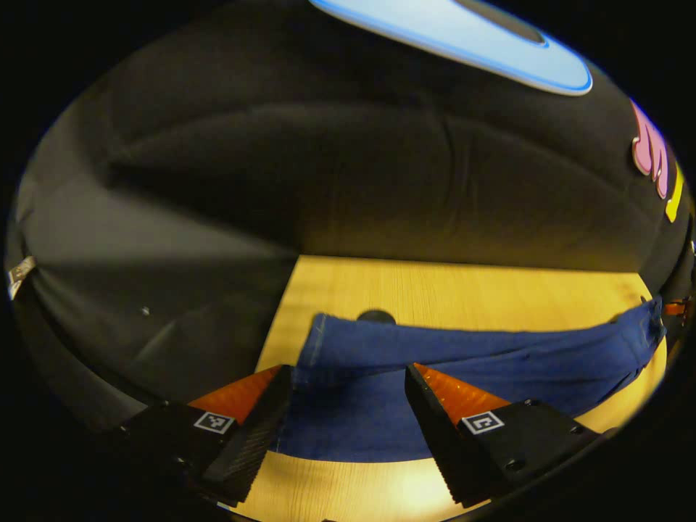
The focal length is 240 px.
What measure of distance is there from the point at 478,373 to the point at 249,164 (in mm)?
417

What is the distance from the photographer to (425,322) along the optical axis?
342 millimetres

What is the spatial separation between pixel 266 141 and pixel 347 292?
29.3 cm

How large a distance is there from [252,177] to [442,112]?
0.212 m

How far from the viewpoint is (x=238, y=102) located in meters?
0.145

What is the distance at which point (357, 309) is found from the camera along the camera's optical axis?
0.367m

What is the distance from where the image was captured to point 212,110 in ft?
0.484

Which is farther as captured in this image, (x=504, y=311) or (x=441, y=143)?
(x=504, y=311)

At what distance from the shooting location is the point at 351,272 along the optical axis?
1.408 feet

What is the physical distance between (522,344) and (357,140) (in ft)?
1.307

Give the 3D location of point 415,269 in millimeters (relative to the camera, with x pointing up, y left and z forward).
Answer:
(-18, -128, 430)

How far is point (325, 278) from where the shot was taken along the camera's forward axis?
0.420m

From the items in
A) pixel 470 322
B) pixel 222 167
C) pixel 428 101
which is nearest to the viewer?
pixel 428 101

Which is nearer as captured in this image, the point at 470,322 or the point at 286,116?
the point at 286,116

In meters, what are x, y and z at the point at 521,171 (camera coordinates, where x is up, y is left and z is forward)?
(0.115, -0.194, 0.188)

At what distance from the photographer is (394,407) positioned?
22.9 cm

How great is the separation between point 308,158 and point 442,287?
32.7 centimetres

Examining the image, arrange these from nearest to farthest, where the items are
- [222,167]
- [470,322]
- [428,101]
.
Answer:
[428,101] < [222,167] < [470,322]

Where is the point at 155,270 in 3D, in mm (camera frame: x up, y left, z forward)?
(-18, 334, 300)

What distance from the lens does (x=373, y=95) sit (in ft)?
0.473

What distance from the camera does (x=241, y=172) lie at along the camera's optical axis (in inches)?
8.96

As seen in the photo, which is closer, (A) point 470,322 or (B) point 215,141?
(B) point 215,141

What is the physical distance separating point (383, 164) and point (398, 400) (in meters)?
0.310
